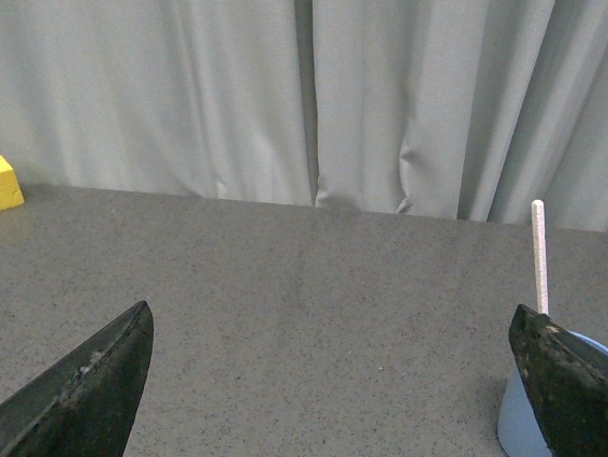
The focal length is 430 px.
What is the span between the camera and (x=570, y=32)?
0.56 m

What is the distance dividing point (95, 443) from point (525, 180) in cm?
71.1

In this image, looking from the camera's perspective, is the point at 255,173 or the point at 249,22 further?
the point at 255,173

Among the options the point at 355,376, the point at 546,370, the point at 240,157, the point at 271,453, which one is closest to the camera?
the point at 546,370

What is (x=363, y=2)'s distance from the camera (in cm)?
53.8

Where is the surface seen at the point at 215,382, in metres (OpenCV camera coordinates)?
(-0.085, 0.147, 0.404)

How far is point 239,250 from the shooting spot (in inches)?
23.22

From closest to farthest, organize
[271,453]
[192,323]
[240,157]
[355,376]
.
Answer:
1. [271,453]
2. [355,376]
3. [192,323]
4. [240,157]

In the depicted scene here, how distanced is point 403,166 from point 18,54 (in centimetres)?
56.7

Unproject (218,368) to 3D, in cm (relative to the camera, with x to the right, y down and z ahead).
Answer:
(-8.5, 13.8, 41.8)

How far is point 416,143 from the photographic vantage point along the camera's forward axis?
2.048 ft

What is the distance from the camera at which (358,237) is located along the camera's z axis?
640 mm

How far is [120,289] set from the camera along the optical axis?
1.640 ft

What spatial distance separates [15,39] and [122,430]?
0.67 metres

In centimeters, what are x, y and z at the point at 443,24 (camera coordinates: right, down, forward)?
(17.2, -25.2, 53.9)

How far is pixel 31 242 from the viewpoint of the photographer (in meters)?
0.56

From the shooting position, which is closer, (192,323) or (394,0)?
(192,323)

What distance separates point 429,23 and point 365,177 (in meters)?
0.23

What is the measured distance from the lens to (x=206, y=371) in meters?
0.41

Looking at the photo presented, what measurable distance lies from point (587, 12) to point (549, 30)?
42mm

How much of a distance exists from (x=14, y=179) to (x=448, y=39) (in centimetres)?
63.6

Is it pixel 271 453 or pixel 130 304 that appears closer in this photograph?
pixel 271 453

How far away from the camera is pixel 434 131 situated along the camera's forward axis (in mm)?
610
